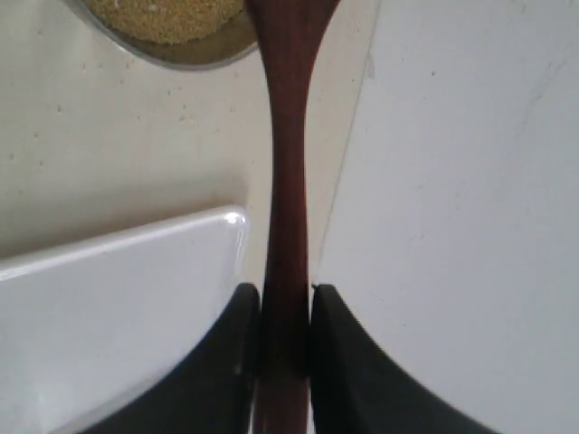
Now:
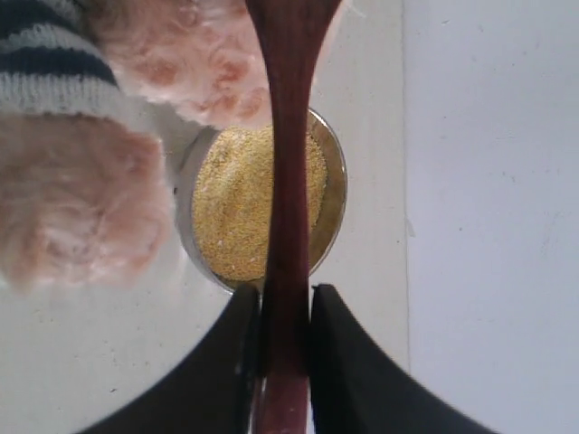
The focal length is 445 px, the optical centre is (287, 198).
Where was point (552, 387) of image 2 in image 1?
[478, 269]
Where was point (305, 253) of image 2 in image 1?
moved
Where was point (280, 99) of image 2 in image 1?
moved
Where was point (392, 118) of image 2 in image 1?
out of view
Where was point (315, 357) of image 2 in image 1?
on the gripper
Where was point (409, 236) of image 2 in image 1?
[366, 79]
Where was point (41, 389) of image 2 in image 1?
out of view
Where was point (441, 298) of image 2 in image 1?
[382, 160]
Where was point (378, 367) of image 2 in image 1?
on the gripper
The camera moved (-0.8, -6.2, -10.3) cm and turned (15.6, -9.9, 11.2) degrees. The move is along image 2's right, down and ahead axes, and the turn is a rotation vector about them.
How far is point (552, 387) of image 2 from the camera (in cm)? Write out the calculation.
In image 1: (478, 269)
Lens distortion: small
Corrected for the turn = (478, 269) rotated by (-15.6, 9.9, -11.2) degrees = (623, 361)
Parallax in x = 623 - 552 = 71 px
Pixels from centre = 623 - 287 = 336 px
Depth = (focal length * move right - pixels from centre * move ahead) / parallax = (445 * (-0.8) - 336 * (-10.3)) / 71 = (-356 - (-3460.8)) / 71 = 3104.8 / 71 = 43.7 cm
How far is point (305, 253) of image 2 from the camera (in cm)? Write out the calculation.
In image 1: it moved, so can't triangulate
Depth by eye ≈ 10.3 cm
